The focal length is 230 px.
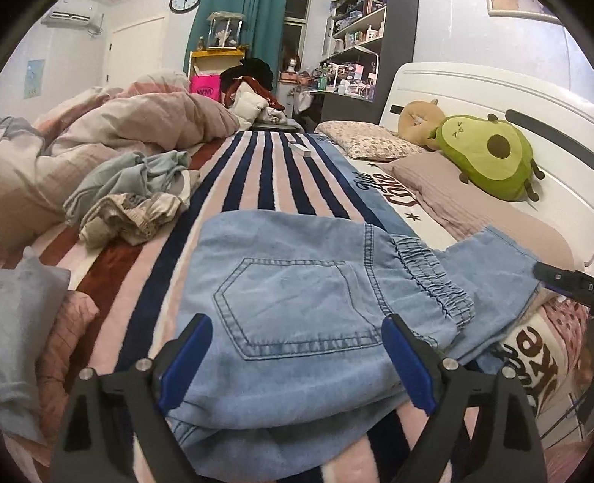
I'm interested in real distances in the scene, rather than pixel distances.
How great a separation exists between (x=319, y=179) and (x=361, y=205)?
158 mm

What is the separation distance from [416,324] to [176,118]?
78.2 centimetres

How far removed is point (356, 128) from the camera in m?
1.152

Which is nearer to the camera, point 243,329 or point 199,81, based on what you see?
point 243,329

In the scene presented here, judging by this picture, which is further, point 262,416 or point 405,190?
point 405,190

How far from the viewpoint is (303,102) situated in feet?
5.187

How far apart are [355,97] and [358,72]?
0.722m

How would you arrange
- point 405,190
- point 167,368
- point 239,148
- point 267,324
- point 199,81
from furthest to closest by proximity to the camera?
point 199,81
point 239,148
point 405,190
point 267,324
point 167,368

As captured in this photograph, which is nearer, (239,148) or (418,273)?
(418,273)

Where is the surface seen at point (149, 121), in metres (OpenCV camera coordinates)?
(-0.418, -0.347, 0.500)

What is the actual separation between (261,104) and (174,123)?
50.93 inches

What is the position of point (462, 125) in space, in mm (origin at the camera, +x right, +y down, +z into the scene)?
(551, -397, 558)

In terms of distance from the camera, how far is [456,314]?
6.78 inches

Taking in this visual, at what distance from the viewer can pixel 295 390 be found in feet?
0.375

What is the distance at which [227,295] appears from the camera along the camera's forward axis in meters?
0.170

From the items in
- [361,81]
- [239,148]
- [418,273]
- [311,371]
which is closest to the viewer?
[311,371]

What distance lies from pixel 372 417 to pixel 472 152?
75.5cm

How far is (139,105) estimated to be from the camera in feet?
1.491

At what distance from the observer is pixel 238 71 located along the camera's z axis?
1610 millimetres

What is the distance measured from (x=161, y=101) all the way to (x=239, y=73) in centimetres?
152.5

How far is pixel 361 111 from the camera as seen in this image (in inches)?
51.79

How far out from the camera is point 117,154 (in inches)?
16.64

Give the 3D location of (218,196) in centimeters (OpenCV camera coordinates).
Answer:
(-16.1, -9.2, 45.1)
